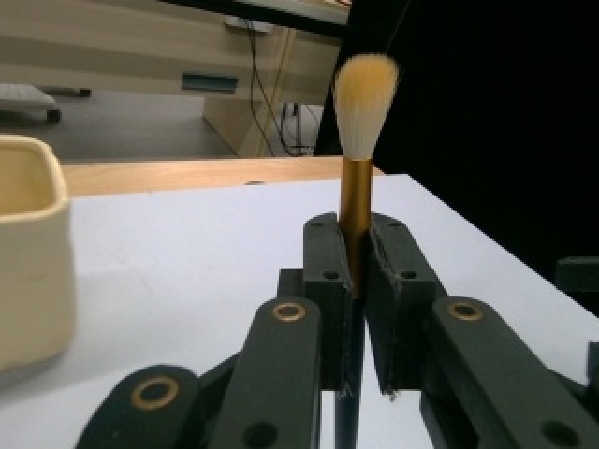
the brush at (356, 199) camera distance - 3.8 in
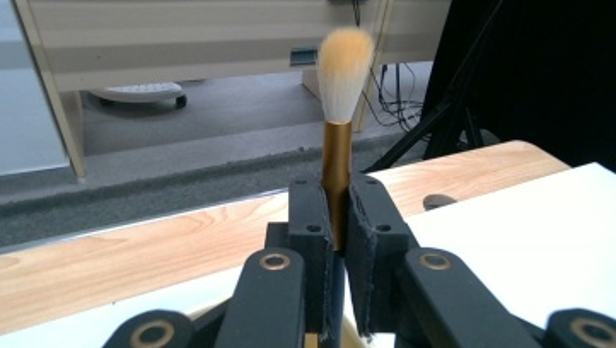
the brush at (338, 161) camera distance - 3.9 in
